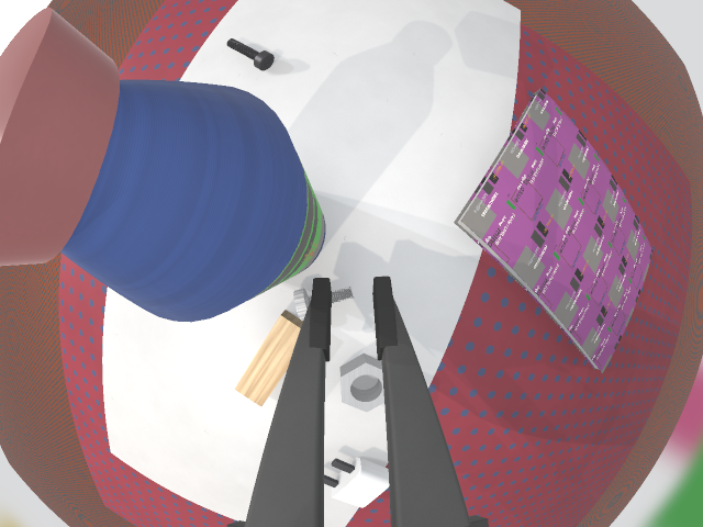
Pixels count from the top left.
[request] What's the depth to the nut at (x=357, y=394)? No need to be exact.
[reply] roughly 7 inches
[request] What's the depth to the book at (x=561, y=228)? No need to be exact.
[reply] roughly 7 inches
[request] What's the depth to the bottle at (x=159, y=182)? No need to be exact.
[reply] roughly 1 inch
